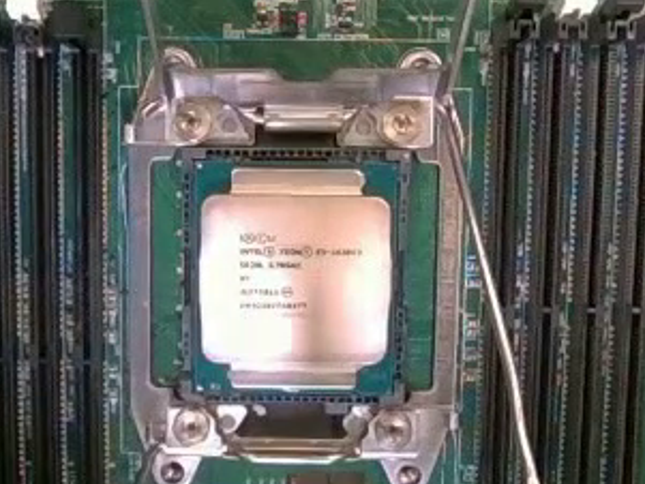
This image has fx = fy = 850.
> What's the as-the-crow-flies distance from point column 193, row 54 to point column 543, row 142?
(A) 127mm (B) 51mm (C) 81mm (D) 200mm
C
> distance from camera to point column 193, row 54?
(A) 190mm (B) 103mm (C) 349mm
A
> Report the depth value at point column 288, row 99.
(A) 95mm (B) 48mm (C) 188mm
C
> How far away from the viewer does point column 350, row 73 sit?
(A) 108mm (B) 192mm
B
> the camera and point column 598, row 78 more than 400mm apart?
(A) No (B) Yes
A
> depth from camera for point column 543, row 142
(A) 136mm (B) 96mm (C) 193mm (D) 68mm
C
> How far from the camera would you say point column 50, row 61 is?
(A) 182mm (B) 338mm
A
